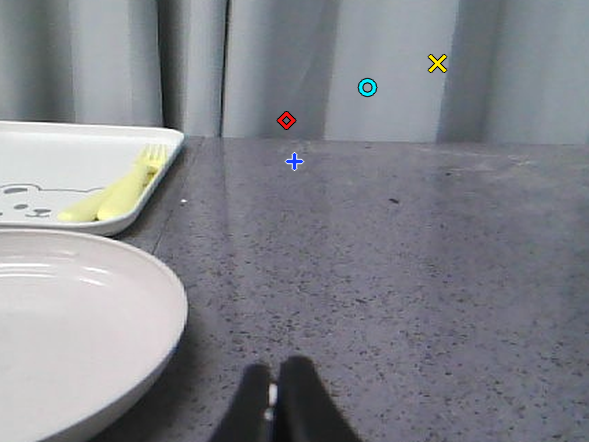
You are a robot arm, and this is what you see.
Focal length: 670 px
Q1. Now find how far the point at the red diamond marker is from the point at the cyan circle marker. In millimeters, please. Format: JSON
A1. {"estimate_mm": 92}

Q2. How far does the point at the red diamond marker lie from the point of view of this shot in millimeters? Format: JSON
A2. {"estimate_mm": 731}

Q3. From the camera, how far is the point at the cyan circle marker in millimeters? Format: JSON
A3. {"estimate_mm": 715}

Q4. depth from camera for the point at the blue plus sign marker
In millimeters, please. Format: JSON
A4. {"estimate_mm": 639}

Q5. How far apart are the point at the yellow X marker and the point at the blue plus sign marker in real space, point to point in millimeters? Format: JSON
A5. {"estimate_mm": 188}

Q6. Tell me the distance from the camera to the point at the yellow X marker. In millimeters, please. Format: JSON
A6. {"estimate_mm": 698}

